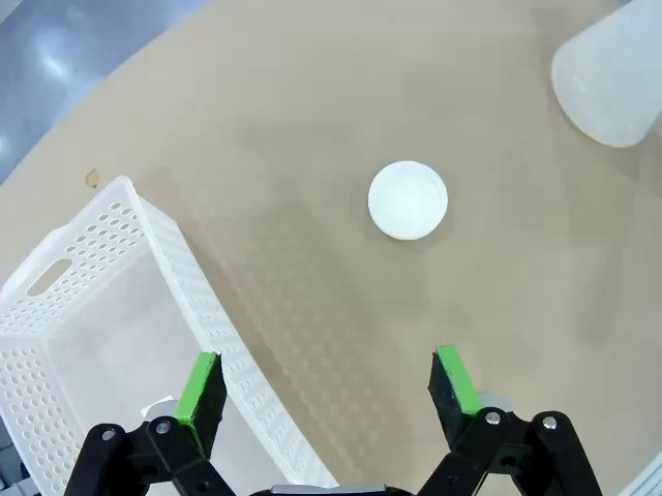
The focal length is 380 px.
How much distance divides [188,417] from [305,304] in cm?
15.8

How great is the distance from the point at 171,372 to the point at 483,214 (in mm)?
259

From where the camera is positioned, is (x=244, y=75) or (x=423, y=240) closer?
(x=423, y=240)

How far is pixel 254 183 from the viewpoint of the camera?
269 mm

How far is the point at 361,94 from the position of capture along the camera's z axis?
0.271 metres

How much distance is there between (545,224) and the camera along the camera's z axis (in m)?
0.245

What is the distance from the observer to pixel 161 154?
0.282 metres

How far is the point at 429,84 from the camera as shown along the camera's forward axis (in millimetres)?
267

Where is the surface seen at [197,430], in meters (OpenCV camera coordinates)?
(-0.040, 0.053, 0.099)

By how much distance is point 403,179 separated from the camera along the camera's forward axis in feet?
0.834

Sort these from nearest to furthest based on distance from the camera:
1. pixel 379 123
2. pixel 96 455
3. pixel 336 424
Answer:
pixel 96 455
pixel 336 424
pixel 379 123

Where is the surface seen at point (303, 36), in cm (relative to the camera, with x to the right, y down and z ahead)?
(-2.2, -18.7, 28.5)

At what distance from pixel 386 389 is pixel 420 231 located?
109 mm

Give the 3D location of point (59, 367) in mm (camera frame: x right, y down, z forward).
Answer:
(-241, 101, 262)

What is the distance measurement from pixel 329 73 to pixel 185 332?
0.230m

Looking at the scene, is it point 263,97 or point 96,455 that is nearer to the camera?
point 96,455

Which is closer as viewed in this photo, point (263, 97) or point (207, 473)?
point (207, 473)

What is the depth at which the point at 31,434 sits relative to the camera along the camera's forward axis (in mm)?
199

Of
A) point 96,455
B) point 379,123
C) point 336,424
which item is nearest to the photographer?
point 96,455

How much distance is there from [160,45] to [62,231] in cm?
21.6

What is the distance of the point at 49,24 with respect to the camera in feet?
4.751

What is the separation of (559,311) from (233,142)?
0.910 ft

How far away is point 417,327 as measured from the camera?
24.5cm
